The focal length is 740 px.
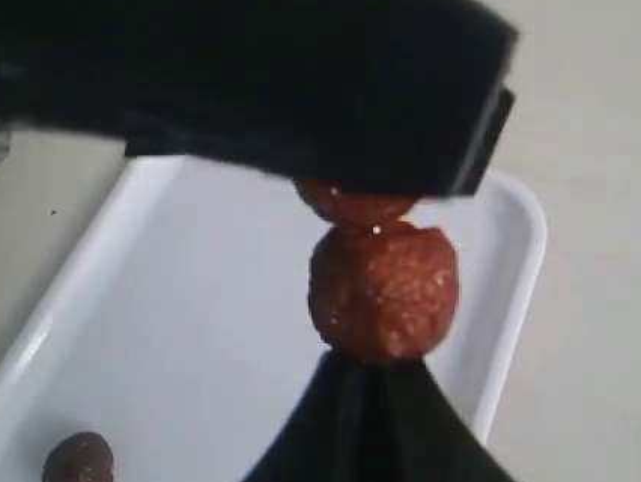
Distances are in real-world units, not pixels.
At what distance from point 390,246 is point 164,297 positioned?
0.775 feet

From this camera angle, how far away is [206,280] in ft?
1.054

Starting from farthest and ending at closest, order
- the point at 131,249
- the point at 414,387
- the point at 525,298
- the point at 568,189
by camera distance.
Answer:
the point at 131,249 → the point at 568,189 → the point at 525,298 → the point at 414,387

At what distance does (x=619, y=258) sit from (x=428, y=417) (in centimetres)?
21.5

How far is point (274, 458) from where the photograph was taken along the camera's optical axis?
8.6 centimetres

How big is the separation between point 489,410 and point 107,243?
0.182m

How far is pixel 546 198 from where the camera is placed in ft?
0.989

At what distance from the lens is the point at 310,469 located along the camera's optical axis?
0.273 ft

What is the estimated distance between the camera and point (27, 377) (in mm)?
317

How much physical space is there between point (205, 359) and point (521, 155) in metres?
0.157

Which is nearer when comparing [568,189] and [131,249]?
[568,189]

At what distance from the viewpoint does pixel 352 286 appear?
0.329ft

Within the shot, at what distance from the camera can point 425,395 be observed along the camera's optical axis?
100mm

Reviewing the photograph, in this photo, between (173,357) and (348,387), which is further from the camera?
(173,357)

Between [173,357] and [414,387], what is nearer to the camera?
[414,387]

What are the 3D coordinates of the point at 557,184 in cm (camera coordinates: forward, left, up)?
(30.3, -9.9, 2.3)

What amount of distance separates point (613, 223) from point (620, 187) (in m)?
0.017

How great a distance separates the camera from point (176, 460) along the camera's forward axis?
0.945 ft

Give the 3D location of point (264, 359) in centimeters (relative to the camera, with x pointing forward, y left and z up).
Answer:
(29.8, 2.2, -4.7)

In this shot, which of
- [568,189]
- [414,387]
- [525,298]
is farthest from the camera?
[568,189]

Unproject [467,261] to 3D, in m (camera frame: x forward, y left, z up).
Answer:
(0.296, -0.059, -0.008)

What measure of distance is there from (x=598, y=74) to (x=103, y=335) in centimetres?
24.4

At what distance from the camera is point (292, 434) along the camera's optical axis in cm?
9.1
